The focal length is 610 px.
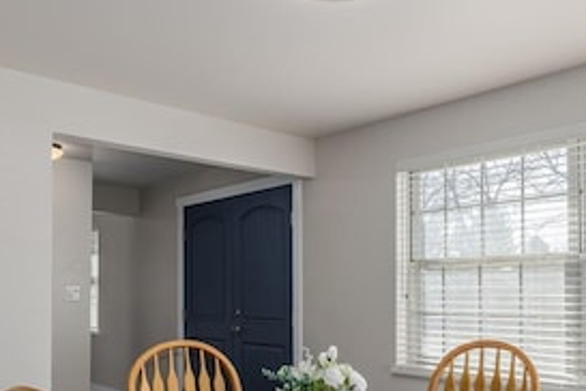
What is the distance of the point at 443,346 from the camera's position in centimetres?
349

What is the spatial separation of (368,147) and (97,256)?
3.60 meters

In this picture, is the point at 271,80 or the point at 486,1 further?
the point at 271,80

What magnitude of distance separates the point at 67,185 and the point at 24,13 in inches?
89.9

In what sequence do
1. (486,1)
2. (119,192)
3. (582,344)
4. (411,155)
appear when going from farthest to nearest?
(119,192), (411,155), (582,344), (486,1)

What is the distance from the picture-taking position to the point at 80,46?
293 cm

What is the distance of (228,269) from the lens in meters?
5.16

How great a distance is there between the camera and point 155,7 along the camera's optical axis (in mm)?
2542

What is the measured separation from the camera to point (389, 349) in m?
3.74

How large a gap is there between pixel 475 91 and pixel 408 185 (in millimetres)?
735

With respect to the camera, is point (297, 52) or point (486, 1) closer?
point (486, 1)

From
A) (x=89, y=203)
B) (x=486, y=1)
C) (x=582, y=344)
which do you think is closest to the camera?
(x=486, y=1)

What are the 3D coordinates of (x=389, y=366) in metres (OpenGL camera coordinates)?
(0.61, -1.08, -3.72)

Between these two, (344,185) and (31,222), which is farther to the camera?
(344,185)

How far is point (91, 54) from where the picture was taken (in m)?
3.03

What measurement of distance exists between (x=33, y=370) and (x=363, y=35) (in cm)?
227

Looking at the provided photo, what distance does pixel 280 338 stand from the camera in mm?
4532

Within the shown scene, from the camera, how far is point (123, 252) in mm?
6564

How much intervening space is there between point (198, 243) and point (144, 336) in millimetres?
1372

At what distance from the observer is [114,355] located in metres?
6.51

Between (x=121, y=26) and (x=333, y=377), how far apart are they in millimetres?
1754

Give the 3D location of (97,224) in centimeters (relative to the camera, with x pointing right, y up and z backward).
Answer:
(-199, -34, -652)

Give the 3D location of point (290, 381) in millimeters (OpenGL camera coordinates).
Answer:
(-4, -561, -1786)
